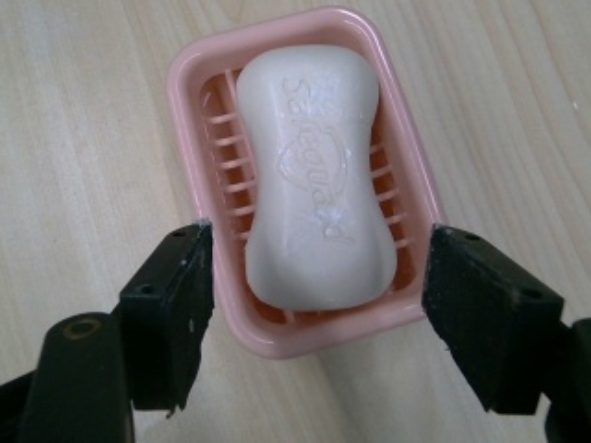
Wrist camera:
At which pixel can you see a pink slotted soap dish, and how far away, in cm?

[194, 119], 14.8 centimetres

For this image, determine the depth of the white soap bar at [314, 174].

12.9 centimetres.

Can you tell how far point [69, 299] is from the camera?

16.6 centimetres.

